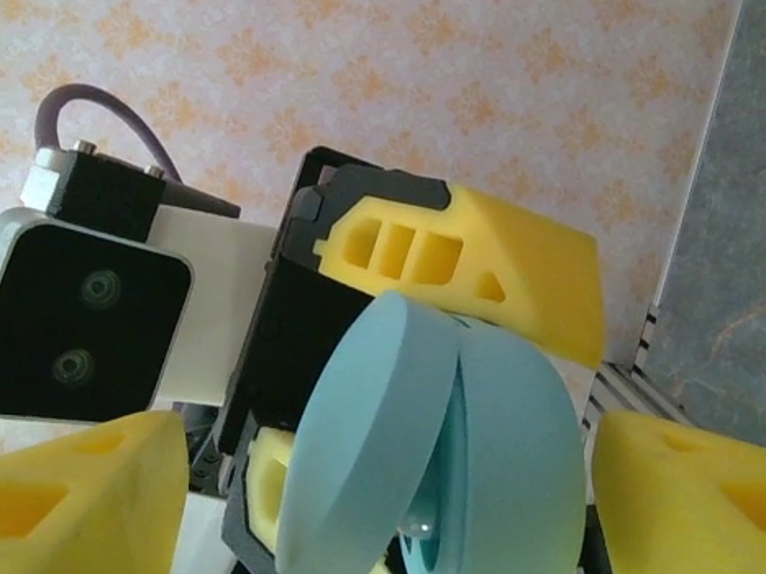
> Current distance from fingertips to the case @ <424, 451> in cm?
Straight-line range from the fingertips to the case @ <424, 451>: 1.8 cm.
